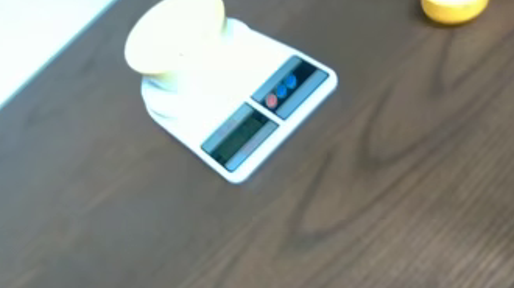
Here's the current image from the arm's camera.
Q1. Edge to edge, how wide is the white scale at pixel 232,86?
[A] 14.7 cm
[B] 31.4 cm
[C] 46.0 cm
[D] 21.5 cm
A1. [A] 14.7 cm

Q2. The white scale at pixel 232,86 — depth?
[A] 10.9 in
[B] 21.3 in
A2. [B] 21.3 in

